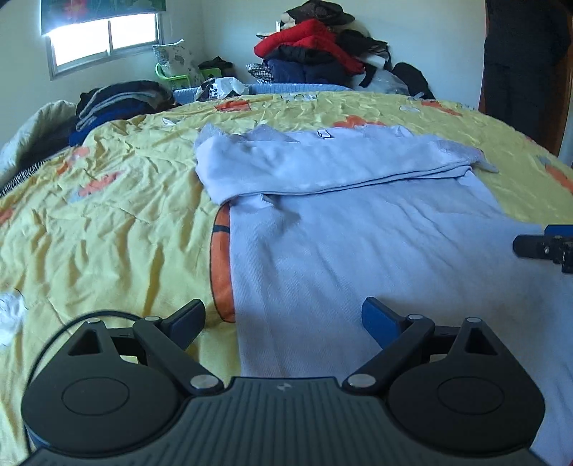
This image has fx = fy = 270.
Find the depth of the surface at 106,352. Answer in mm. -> 62 mm
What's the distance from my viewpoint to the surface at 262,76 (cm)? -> 140.8 cm
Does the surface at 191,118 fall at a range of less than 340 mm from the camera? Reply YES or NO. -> NO
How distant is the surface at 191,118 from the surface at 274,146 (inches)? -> 11.2 in
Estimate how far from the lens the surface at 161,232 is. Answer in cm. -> 21.4 cm
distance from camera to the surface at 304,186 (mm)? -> 249 mm
